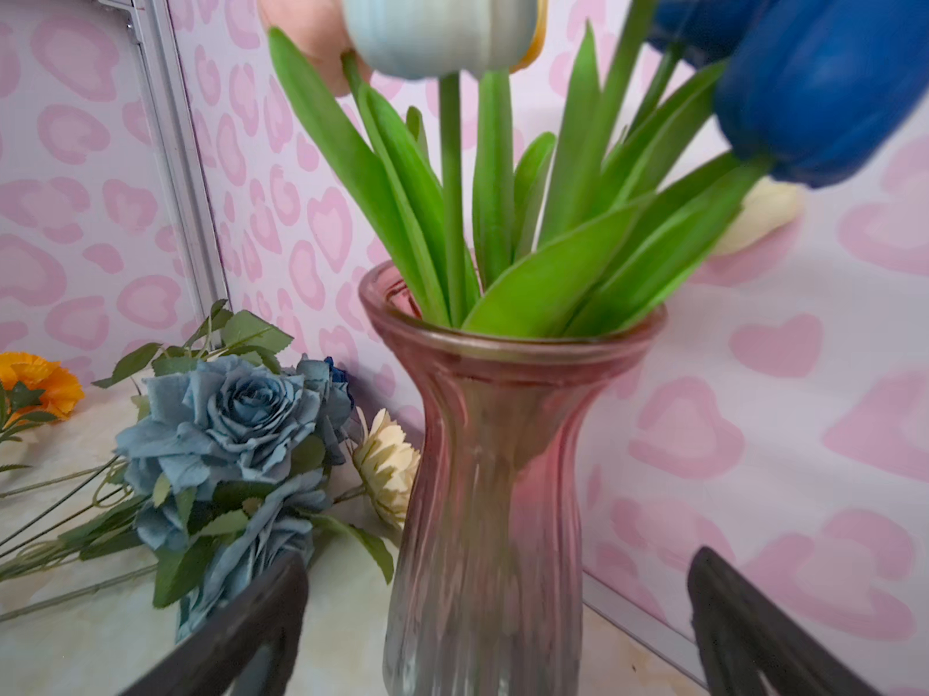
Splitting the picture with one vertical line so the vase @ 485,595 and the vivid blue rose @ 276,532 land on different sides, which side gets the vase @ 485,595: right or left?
Right
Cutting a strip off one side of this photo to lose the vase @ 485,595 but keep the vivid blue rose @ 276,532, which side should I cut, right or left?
Right
